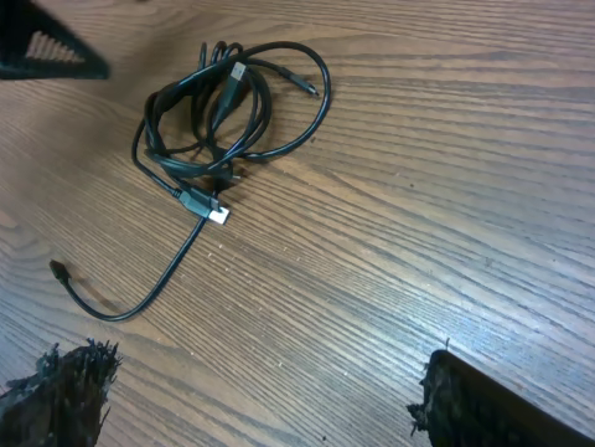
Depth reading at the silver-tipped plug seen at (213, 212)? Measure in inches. 12.3
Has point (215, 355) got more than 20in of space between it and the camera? no
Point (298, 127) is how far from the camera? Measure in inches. 12.4
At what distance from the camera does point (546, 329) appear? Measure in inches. 8.5
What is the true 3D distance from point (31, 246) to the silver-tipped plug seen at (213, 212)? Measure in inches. 8.5
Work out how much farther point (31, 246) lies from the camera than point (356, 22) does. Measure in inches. 2.1
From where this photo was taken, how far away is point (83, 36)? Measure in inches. 18.9
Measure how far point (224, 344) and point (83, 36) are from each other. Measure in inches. 17.1
